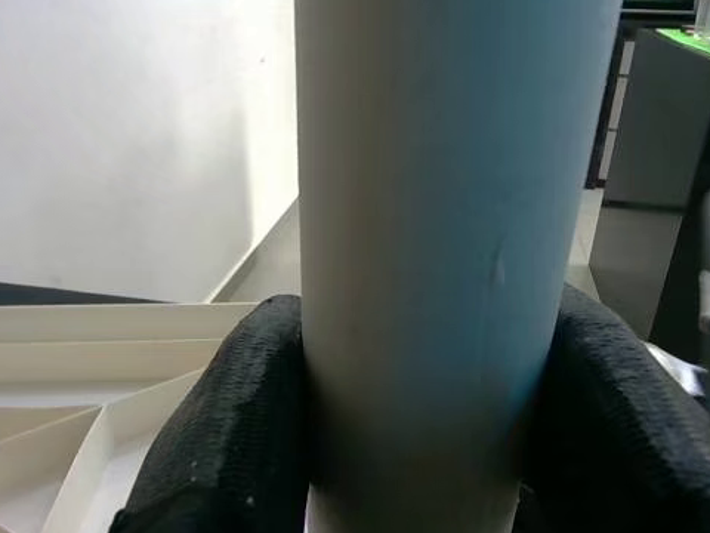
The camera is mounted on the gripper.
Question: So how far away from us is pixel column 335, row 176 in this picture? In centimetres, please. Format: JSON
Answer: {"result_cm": 6}

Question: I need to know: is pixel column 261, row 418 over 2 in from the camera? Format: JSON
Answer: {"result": true}

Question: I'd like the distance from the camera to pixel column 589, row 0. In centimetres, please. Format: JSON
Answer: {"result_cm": 6}

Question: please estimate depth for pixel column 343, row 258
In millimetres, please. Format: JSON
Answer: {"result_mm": 65}

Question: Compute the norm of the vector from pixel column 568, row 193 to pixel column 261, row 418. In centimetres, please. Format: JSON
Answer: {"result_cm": 4}

